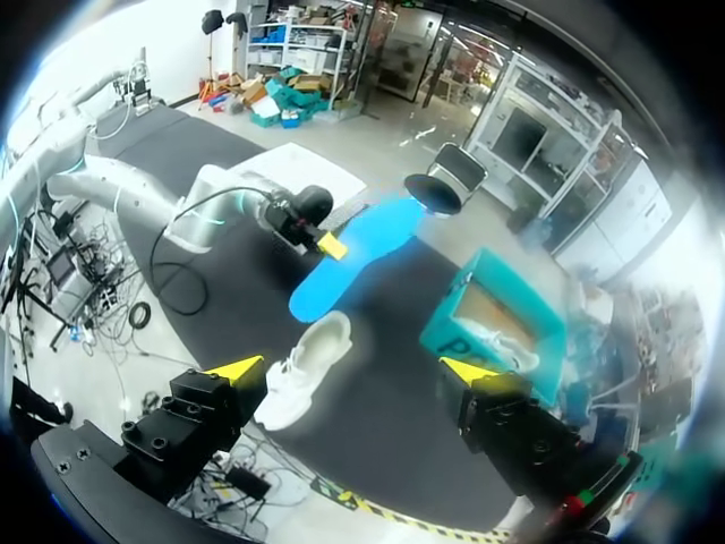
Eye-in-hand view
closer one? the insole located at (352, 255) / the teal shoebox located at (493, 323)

Looks like the insole.

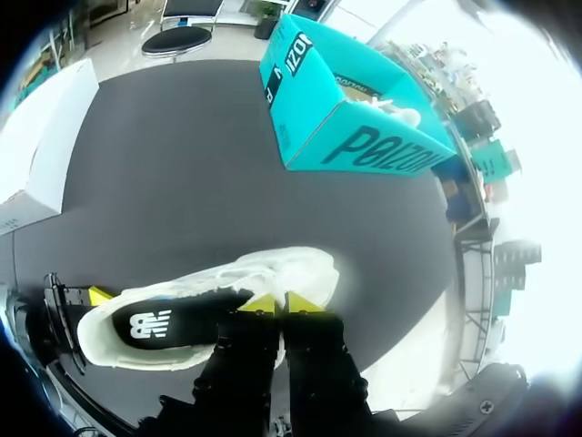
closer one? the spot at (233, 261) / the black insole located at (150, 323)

Looks like the black insole located at (150, 323).

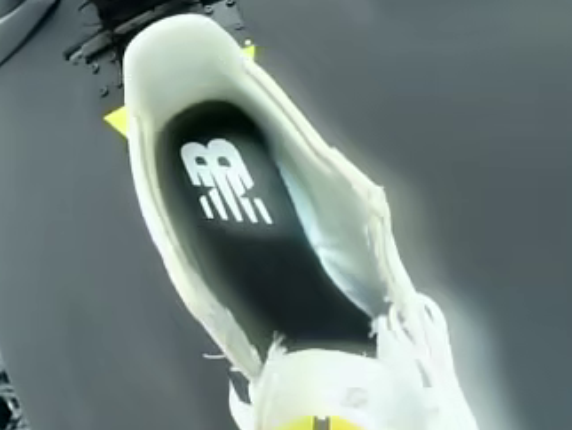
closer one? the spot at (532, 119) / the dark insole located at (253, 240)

Looks like the dark insole located at (253, 240).

